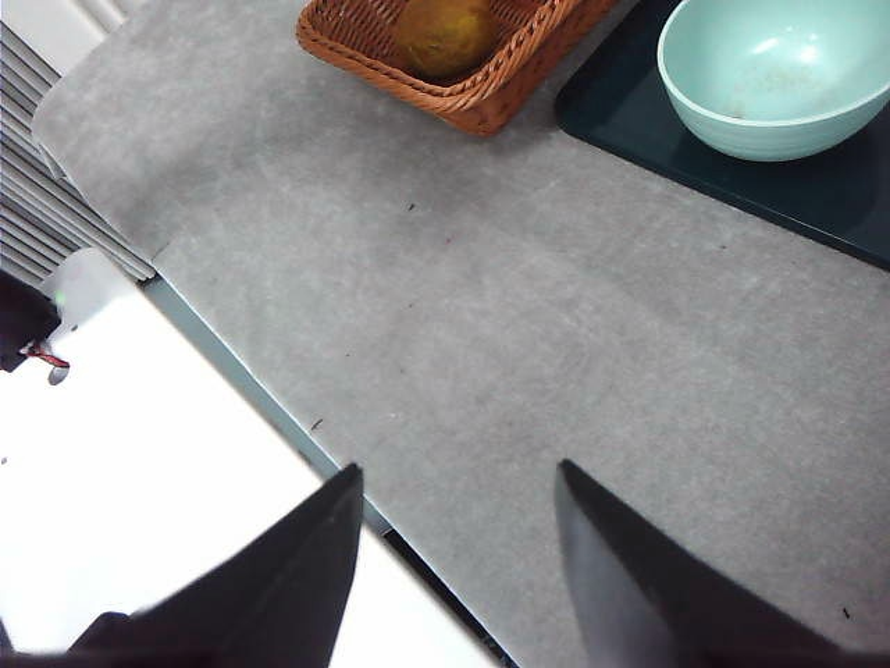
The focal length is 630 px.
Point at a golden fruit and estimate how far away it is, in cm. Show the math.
Position in the image: (445, 32)
Edge pixels: (394, 40), (495, 40)
Span in pixels = 495 - 394 = 101 px
Real span: about 7.1 cm
Distance from the camera = focal length * real span / span in pixels = 630 * 7.1 / 101 = 44.3 cm
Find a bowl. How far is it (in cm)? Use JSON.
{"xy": [780, 78], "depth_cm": 36.5}
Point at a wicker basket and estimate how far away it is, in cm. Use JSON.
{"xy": [479, 95], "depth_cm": 36.7}
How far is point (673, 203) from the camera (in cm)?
35.9
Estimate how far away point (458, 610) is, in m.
0.30
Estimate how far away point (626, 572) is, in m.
0.08
